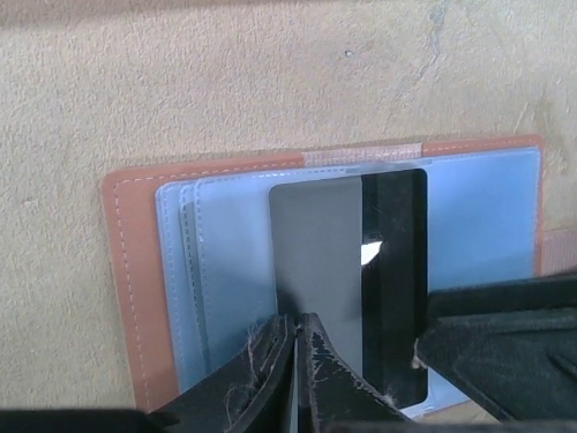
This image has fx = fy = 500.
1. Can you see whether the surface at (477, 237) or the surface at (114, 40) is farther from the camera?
surface at (477, 237)
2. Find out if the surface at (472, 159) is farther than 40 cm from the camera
no
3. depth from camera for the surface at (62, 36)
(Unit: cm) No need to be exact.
13
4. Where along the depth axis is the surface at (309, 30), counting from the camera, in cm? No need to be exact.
15
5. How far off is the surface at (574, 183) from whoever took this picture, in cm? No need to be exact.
20
